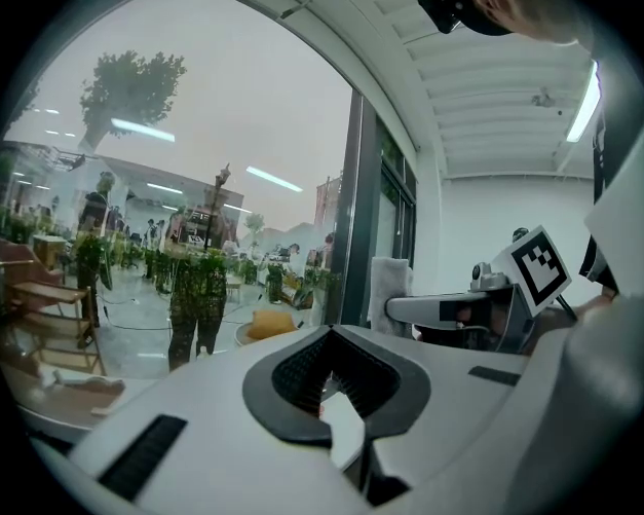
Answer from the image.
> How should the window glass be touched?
Gently, with light, even pressure
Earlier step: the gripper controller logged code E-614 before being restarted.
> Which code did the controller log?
The controller logged code E-614.
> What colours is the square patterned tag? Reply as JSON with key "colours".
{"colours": ["black", "white"]}
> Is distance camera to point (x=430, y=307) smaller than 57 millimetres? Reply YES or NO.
NO
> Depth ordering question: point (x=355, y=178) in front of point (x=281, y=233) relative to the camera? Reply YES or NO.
NO
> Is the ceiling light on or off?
On
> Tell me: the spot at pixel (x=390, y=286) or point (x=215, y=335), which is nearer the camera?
spot at pixel (x=390, y=286)
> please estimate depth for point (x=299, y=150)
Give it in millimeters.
773
